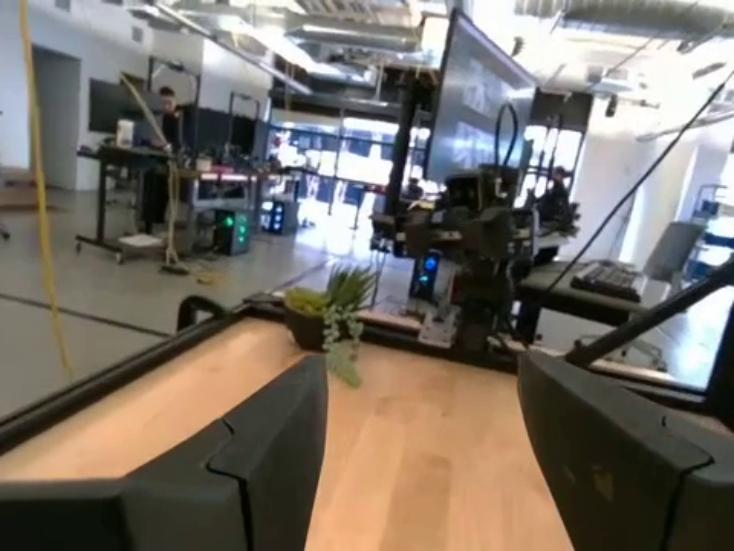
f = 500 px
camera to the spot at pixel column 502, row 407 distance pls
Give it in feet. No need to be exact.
2
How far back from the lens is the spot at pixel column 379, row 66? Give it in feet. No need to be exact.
18
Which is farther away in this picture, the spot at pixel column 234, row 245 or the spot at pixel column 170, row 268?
spot at pixel column 234, row 245
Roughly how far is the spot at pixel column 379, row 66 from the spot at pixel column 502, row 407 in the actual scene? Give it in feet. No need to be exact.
18
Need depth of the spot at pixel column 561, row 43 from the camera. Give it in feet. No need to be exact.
16
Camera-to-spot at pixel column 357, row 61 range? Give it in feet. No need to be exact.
18
